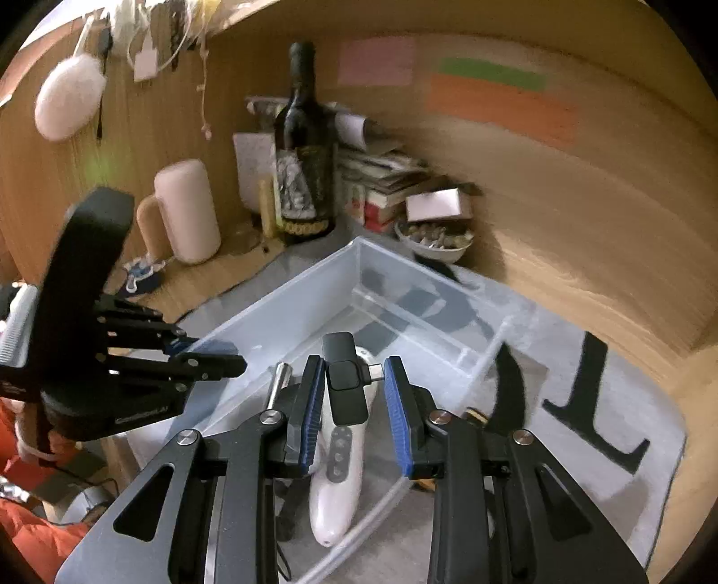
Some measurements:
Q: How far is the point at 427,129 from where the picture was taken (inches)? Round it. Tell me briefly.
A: It's 14in away.
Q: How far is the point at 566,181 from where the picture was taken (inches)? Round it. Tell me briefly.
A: It's 10in away.
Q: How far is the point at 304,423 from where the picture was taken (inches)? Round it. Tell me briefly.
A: It's 3in away.
